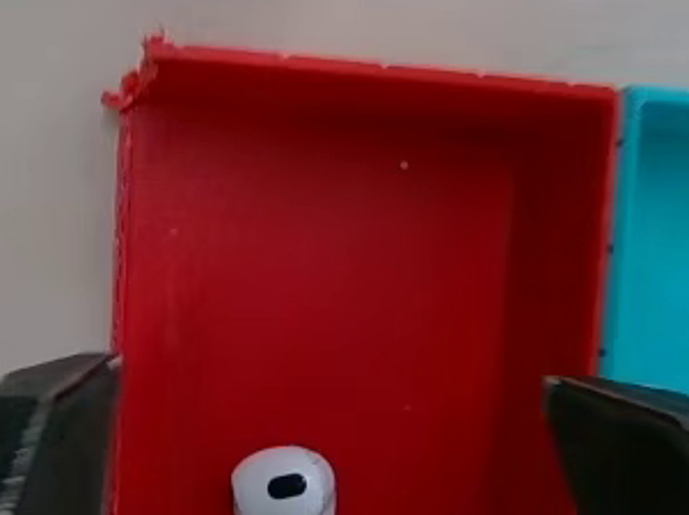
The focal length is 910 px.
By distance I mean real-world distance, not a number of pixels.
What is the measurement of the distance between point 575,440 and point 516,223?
0.07 m

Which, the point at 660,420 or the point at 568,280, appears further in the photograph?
the point at 568,280

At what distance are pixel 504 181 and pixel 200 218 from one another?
55mm

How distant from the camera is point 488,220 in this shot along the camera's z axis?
0.552 ft

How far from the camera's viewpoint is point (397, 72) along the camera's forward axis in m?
0.13

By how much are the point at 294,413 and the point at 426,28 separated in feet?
0.24

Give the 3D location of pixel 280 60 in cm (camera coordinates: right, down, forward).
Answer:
(-0.9, -2.8, 13.1)

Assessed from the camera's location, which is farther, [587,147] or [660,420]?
[587,147]

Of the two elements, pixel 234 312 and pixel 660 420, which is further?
pixel 234 312

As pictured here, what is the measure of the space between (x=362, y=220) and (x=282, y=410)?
3.7 centimetres

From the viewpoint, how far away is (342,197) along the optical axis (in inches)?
6.36

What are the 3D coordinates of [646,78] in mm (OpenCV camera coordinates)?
(55, -32, 175)

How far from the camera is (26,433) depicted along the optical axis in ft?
0.23

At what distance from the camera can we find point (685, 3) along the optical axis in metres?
0.17

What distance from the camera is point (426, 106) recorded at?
6.00 inches

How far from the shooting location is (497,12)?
168 millimetres

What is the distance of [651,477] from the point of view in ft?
0.26
